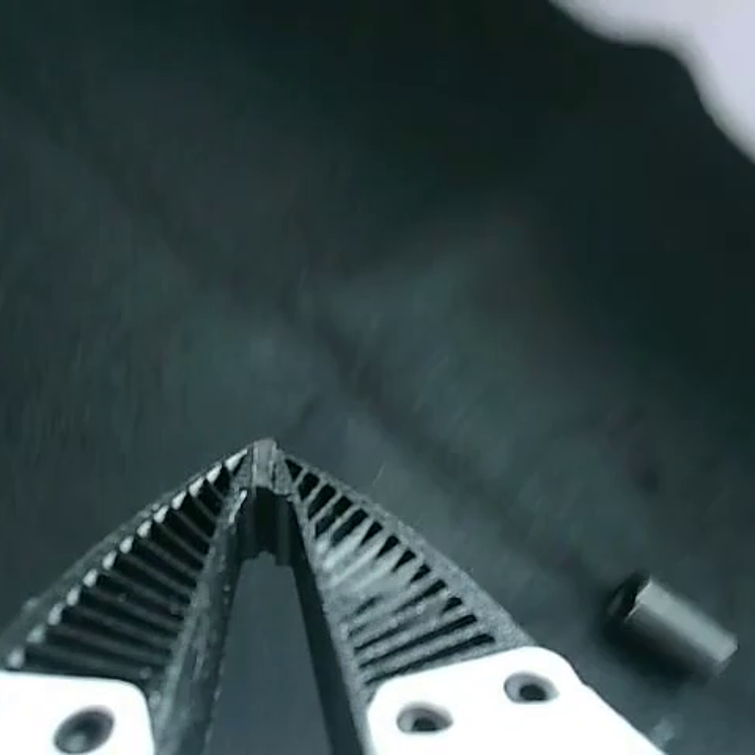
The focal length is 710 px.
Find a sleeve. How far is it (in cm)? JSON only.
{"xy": [670, 626], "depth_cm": 22.2}
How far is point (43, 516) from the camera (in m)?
0.19
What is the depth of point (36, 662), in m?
0.08
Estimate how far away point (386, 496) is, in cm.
22.7
